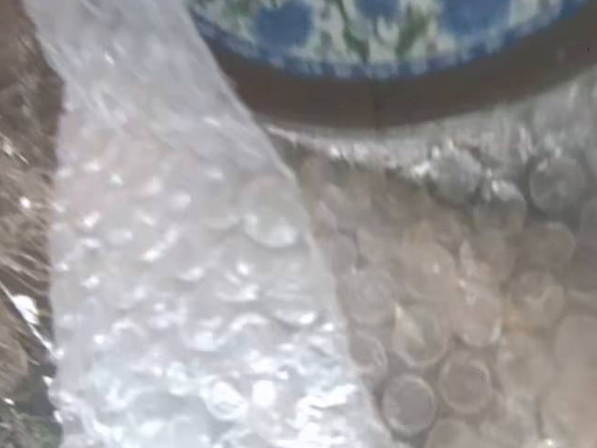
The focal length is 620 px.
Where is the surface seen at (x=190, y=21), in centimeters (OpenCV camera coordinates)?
(-1.9, -3.6, 13.1)

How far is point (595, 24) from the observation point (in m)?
0.083

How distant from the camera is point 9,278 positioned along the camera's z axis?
0.191 metres

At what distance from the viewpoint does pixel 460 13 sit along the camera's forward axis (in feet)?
0.331

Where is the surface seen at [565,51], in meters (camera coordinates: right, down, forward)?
(0.038, -0.023, 0.085)

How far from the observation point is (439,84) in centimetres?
9.8

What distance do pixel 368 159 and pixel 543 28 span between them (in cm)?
4.3

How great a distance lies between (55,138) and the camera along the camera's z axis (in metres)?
0.167

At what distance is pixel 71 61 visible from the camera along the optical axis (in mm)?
158

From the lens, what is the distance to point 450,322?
120 millimetres

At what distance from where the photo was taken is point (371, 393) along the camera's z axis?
133 mm

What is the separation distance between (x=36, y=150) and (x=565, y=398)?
13.7 cm

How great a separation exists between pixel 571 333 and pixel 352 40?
0.205ft

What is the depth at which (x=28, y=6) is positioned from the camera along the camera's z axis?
0.162 meters

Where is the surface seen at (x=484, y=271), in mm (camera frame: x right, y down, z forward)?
(36, 8, 114)

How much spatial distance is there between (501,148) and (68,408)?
14.5 cm
